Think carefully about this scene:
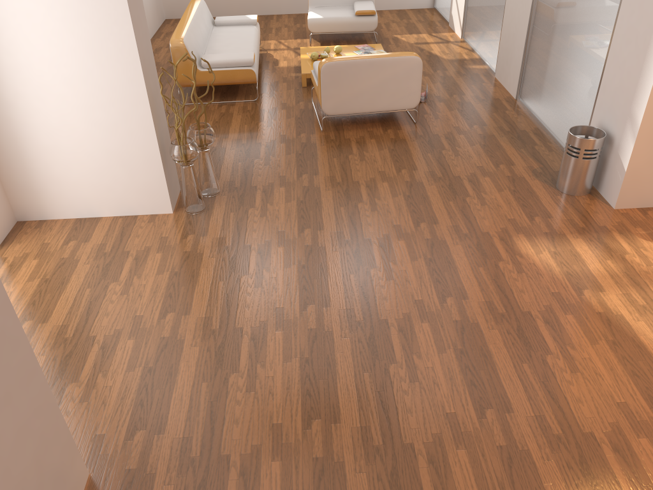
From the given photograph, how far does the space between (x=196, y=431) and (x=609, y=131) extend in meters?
3.40

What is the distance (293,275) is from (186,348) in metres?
0.81

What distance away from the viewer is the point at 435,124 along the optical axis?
5.31m

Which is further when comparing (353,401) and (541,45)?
(541,45)

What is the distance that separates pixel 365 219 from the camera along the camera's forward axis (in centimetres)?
398

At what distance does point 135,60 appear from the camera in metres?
3.48

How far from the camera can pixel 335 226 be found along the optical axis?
12.9 feet

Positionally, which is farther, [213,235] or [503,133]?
[503,133]

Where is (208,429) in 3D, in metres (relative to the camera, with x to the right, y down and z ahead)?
(-0.54, 0.84, 2.57)

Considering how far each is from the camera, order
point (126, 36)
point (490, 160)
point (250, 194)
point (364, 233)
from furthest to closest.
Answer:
point (490, 160) > point (250, 194) > point (364, 233) > point (126, 36)

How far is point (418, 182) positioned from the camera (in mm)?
4404

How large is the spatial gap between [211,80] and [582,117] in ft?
11.5

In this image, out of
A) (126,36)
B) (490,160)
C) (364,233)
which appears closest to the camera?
(126,36)

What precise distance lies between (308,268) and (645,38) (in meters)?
2.55

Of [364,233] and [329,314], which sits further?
[364,233]

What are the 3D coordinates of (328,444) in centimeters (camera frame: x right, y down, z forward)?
(1, 88, 249)

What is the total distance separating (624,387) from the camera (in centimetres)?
270

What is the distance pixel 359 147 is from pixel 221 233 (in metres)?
1.65

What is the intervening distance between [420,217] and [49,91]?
8.42 ft

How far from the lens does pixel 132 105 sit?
3.65 meters

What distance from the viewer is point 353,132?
520cm

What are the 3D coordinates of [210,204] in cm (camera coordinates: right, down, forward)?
(-87, -30, 421)

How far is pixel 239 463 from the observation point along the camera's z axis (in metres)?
2.42
